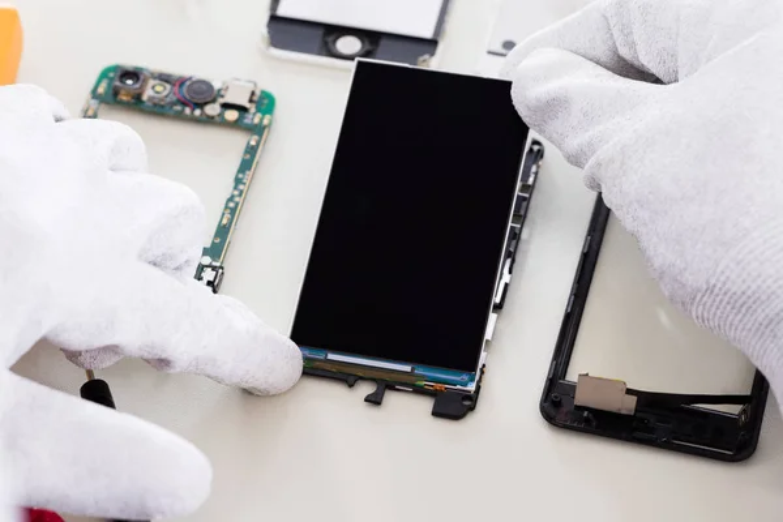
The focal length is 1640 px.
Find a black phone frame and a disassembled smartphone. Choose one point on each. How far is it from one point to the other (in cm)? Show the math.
Black phone frame: at (646, 416), depth: about 51.1 cm
Disassembled smartphone: at (416, 235), depth: about 53.0 cm
Difference across the image: about 9.1 cm
Depth difference = 53.0 - 51.1 = 1.9 cm
Straight-line distance = sqrt(difference across the image^2 + depth difference^2) = sqrt(9.1^2 + 1.9^2) = 9.3 cm
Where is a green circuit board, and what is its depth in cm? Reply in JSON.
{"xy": [197, 110], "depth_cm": 57.9}
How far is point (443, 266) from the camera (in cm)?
52.6
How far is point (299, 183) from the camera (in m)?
0.567
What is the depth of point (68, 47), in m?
0.605
